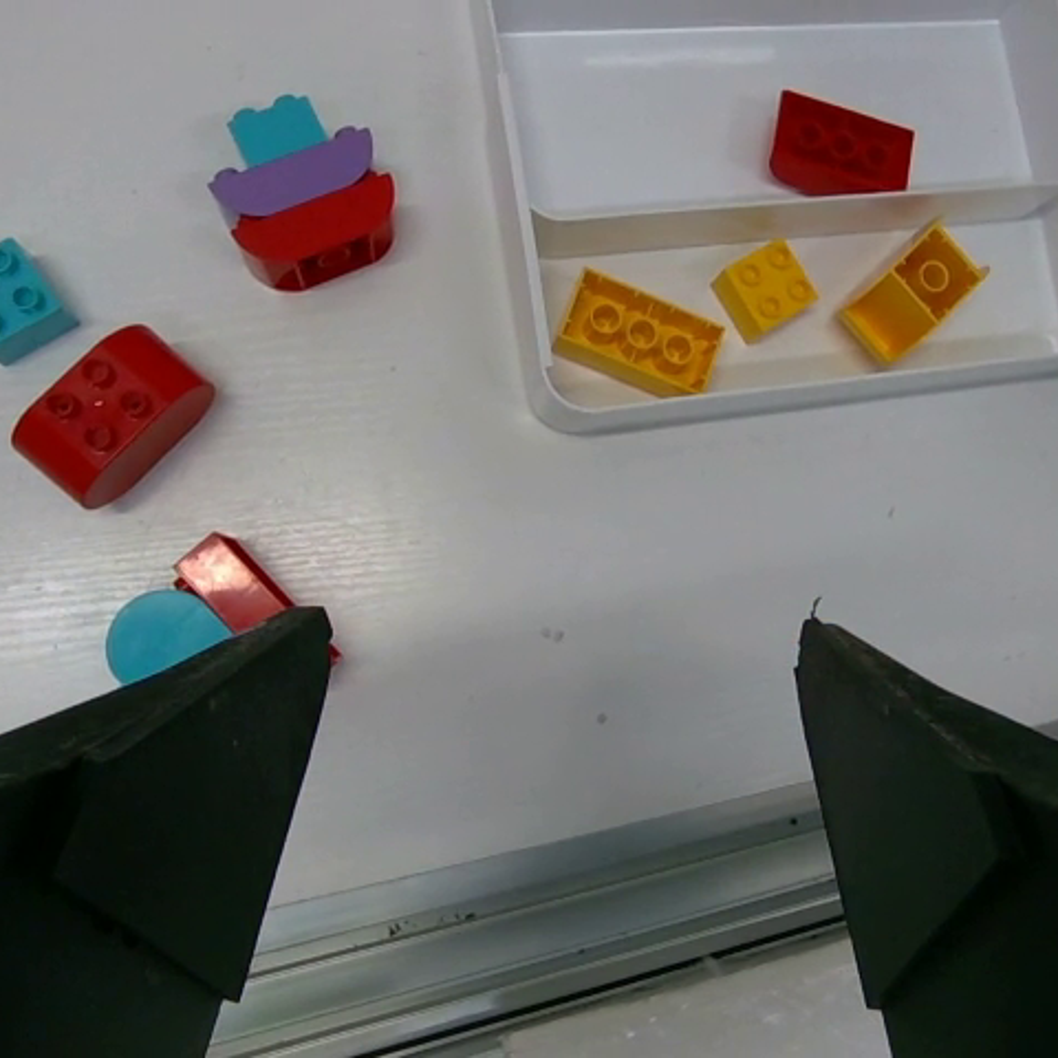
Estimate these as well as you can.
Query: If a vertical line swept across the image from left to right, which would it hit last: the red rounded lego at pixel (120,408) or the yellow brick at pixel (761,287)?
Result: the yellow brick
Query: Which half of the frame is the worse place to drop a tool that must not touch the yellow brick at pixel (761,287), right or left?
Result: right
